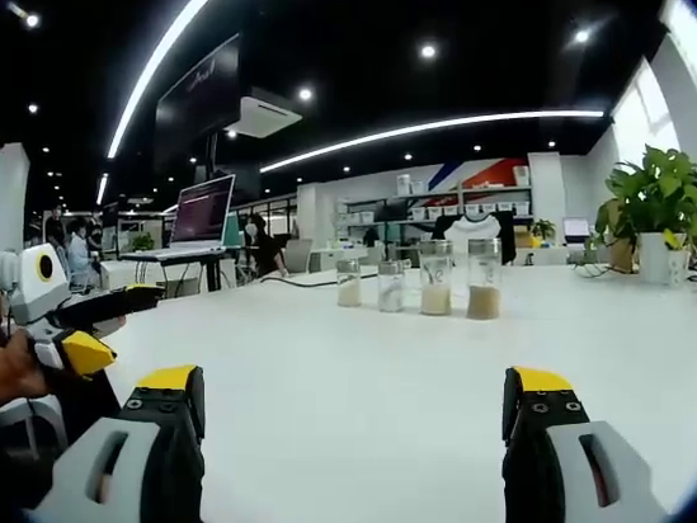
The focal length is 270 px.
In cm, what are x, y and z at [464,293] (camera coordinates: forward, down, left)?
(55.0, 7.3, -25.3)

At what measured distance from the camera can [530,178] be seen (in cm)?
398.8

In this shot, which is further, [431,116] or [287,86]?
[431,116]

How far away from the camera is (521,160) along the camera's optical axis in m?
4.24

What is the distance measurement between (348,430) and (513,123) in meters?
5.19

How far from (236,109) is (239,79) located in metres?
0.11

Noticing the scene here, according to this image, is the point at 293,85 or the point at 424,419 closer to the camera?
the point at 424,419

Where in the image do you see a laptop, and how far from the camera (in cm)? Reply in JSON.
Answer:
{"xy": [201, 213], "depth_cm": 82.4}

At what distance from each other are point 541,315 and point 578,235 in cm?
294.0

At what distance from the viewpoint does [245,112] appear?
108.37 inches

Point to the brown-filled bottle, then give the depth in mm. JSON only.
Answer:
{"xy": [484, 284], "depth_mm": 358}

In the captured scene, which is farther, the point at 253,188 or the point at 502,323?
the point at 253,188

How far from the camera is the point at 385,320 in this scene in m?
0.41

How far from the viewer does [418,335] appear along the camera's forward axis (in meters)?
0.33

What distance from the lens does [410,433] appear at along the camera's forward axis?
0.473 feet

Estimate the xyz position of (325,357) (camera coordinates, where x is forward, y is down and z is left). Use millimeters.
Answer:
(280, 105, 25)

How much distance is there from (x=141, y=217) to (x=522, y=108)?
324.07 inches

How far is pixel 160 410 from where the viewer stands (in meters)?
0.06

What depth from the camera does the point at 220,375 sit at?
0.23 meters
